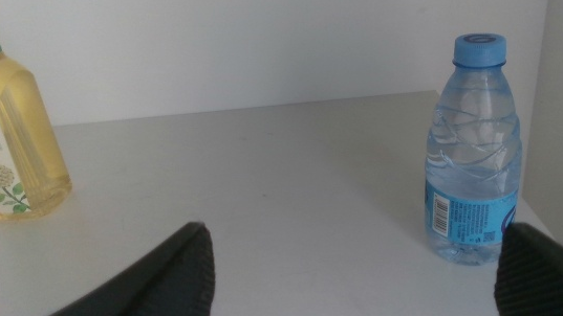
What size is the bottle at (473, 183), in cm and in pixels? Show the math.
Physical span ≈ 16.3 cm
Opposite edges: (473, 34), (473, 264)
Apparent span = 264 - 34 = 230 px
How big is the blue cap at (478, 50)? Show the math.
Physical span ≈ 3.1 cm
Opposite edges: (454, 50), (505, 50)
Apparent span = 505 - 454 = 51 px
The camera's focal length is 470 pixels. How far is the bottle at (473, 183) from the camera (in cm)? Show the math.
Depth = focal length * physical span / apparent span = 470 * 16.3 / 230 = 33.3 cm
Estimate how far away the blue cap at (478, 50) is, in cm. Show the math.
Depth = focal length * physical span / apparent span = 470 * 3.1 / 51 = 28.6 cm
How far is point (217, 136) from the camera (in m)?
0.57
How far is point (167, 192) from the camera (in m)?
0.46
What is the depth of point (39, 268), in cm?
36.7
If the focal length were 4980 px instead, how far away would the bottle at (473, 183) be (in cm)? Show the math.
Depth = focal length * physical span / apparent span = 4980 * 16.3 / 230 = 352.9 cm
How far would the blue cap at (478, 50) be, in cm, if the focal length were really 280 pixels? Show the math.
Depth = focal length * physical span / apparent span = 280 * 3.1 / 51 = 17.0 cm
